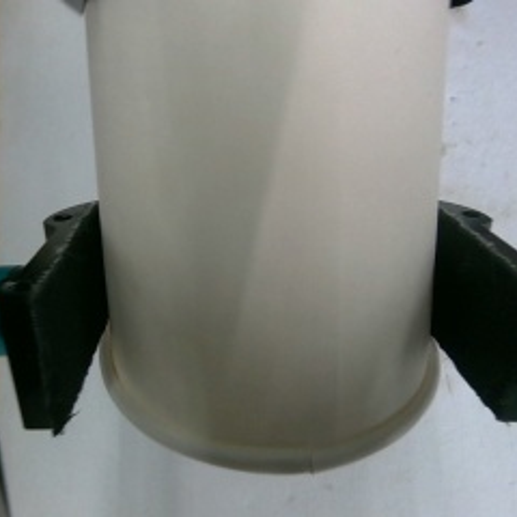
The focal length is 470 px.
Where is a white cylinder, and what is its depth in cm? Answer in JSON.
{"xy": [266, 98], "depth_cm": 6.7}
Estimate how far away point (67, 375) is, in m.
0.084
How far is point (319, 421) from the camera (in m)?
0.081
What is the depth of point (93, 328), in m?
0.095
